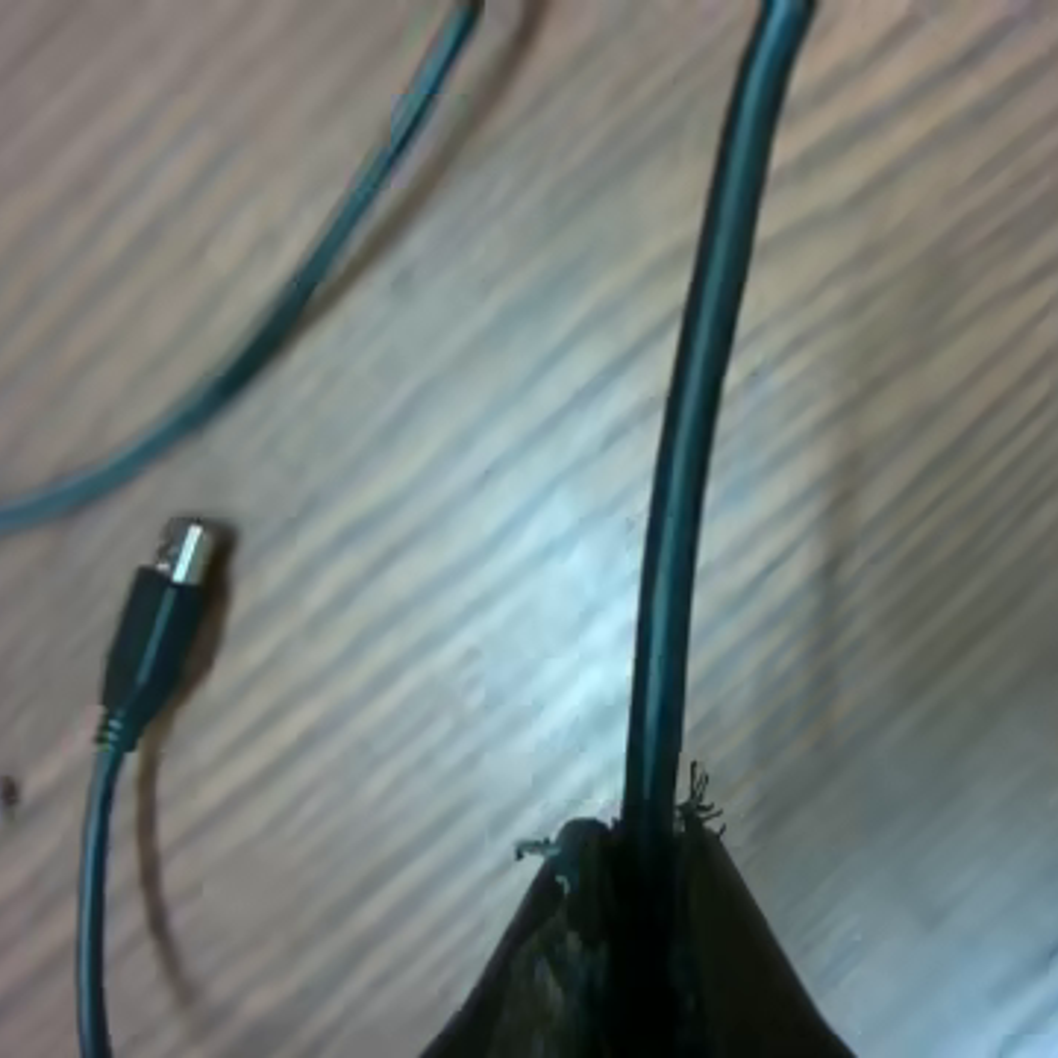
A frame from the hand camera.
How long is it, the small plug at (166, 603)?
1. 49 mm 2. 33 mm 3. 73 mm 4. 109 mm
1. 49 mm
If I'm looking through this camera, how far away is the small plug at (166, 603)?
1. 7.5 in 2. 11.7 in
1. 7.5 in
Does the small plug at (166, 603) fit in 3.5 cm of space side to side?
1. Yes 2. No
1. Yes
